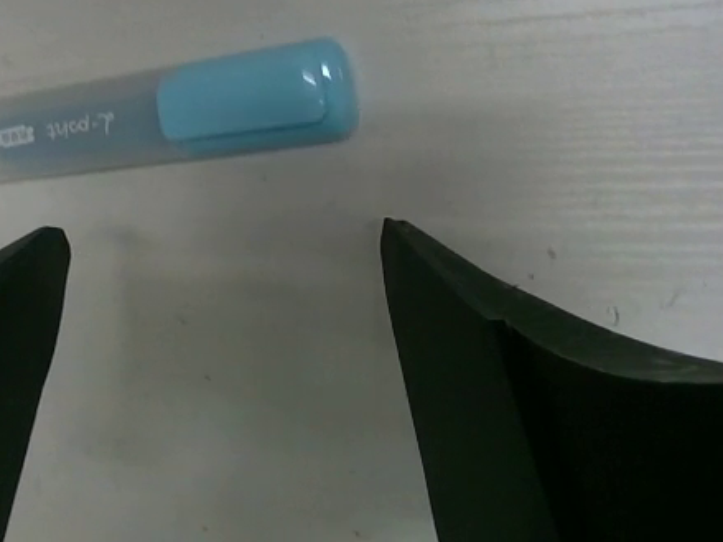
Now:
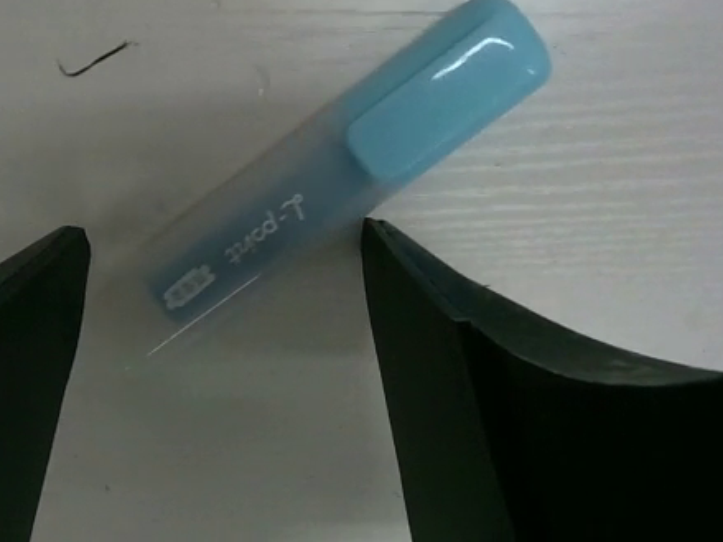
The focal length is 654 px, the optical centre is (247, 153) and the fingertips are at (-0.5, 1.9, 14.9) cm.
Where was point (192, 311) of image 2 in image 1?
[20, 160]
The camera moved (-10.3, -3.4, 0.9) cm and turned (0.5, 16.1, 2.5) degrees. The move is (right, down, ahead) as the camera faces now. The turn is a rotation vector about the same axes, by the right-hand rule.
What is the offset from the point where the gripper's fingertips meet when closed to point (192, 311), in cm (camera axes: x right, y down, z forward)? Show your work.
Match in image 1: (20, 160)
Lens distortion: small
Without the rotation = (20, 160) rotated by (-0.5, -16.1, -2.5) degrees = (-214, 183)
Shift in x = -214 - 192 = -406 px
Pixels from centre = -214 - 247 = -461 px
Depth = (focal length * move right - pixels from centre * move ahead) / shift = (654 * (-10.3) - (-461) * 0.9) / (-406) = (-6736.2 - (-414.9)) / (-406) = -6321.3 / (-406) = 15.6 cm
Right of the camera = (x - centre x) * depth / focal length = (192 - 247) * 15.6 / 654 = -1.3 cm
Down from the camera = (y - centre y) * depth / focal length = (311 - 153) * 15.6 / 654 = 3.8 cm
From the fingertips = (right, down, depth) - fingertips = (-1.3, 3.8, 15.6) - (-0.5, 1.9, 14.9) = (-0.8, 1.9, 0.7) cm
If I closed now, would that point be between the fingertips? maybe
